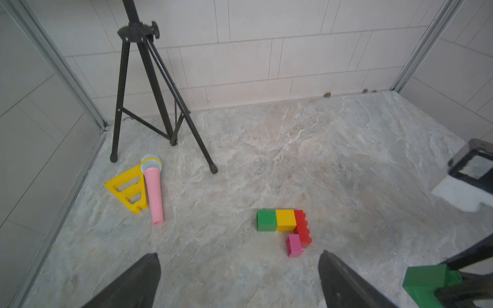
Comparing the yellow brick @ [285, 215] with the triangle, the object farther away from the gripper's fingertips is the triangle.
Since the pink brick @ [293, 243] won't move, the microphone must go to the right in the image to meet it.
In image terms, the vertical direction the triangle must move to reach the pink brick @ [293, 243] is down.
Vertical direction in the photo, the pink brick @ [293, 243] to the microphone: up.
